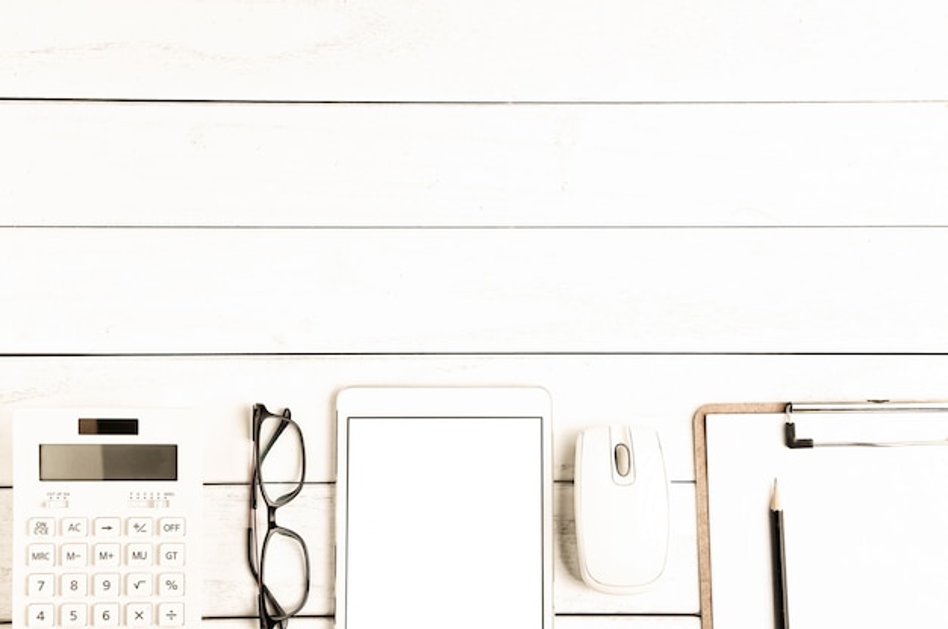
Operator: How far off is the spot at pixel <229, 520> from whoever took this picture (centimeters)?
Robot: approx. 77.5 cm
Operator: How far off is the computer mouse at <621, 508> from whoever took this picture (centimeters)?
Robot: approx. 74.1 cm
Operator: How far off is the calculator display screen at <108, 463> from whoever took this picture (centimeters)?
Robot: approx. 75.0 cm
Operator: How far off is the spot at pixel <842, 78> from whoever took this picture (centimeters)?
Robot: approx. 79.1 cm
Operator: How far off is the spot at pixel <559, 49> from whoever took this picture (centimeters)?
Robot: approx. 78.5 cm
